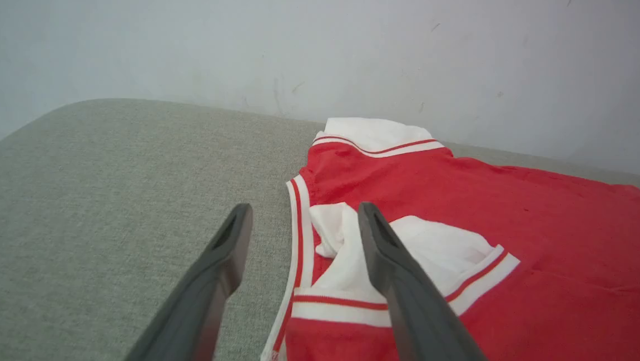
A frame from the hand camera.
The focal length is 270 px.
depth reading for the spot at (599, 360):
159 millimeters
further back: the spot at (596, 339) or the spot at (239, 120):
the spot at (239, 120)
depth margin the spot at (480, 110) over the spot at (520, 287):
308 millimeters
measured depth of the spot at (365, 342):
142 millimeters
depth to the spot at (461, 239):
193 millimeters
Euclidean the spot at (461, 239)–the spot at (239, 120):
290 millimeters
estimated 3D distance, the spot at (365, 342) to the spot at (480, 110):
491 millimeters
